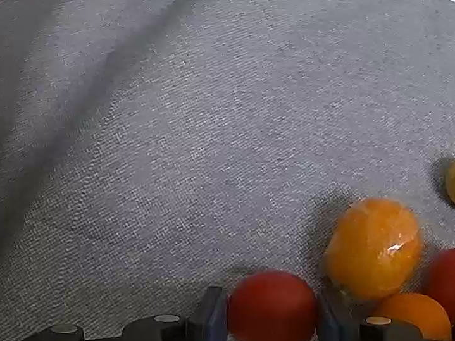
- Taking error as where the robot ended minus where it should be, in image x increasing rightward: if it should be at the orange at [373, 252] but ended at the smaller red tomato at [271, 309], is the error positive or negative?
- Negative.
- Is it false or true that the orange at [373, 252] lies on the side of the smaller red tomato at [271, 309] opposite the left?
- True.
- If this image were displayed normally, would the part of the grey cloth cover at [53, 100] show up on the right or left half?
- Left.
